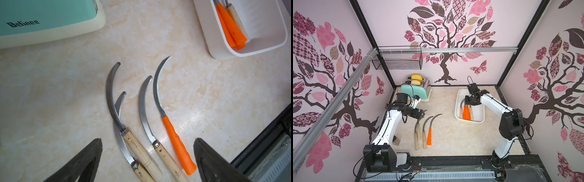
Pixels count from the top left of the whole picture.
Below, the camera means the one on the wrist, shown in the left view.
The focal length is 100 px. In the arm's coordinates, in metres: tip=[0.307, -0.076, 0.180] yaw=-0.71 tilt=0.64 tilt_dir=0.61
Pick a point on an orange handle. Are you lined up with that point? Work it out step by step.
Orange handle: pixel (177, 142)
Where the gripper would land if it went straight down: (134, 118)
Offset right in the image ≈ 0.108 m
Offset up in the image ≈ -0.057 m
Image right, in the arm's axes = (cos(yaw), sin(yaw)) = (cos(-0.71), sin(-0.71)) = (0.758, -0.652)
Image up, in the arm's axes = (-sin(yaw), cos(yaw)) = (0.652, 0.758)
Move = offset right × image right + offset up × image up = 0.108 × (0.758, -0.652) + (-0.057) × (0.652, 0.758) = (0.045, -0.114) m
New position = tip + move = (0.307, -0.076) + (0.045, -0.114) = (0.352, -0.190) m
Distance to move = √(0.045² + (-0.114)²) = 0.123 m
Lined up (within 0.02 m)? 0.123 ≥ 0.02, so no
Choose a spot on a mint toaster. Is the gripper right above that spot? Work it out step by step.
Mint toaster: pixel (47, 20)
Where the gripper would land if it went straight down: (134, 118)
Offset right in the image ≈ -0.173 m
Offset up in the image ≈ 0.181 m
Image right, in the arm's axes = (cos(yaw), sin(yaw)) = (cos(-0.71), sin(-0.71)) = (0.758, -0.652)
Image up, in the arm's axes = (-sin(yaw), cos(yaw)) = (0.652, 0.758)
Move = offset right × image right + offset up × image up = -0.173 × (0.758, -0.652) + 0.181 × (0.652, 0.758) = (-0.013, 0.250) m
New position = tip + move = (0.307, -0.076) + (-0.013, 0.250) = (0.294, 0.174) m
Distance to move = √((-0.013)² + 0.250²) = 0.250 m
Lined up (within 0.02 m)? 0.250 ≥ 0.02, so no
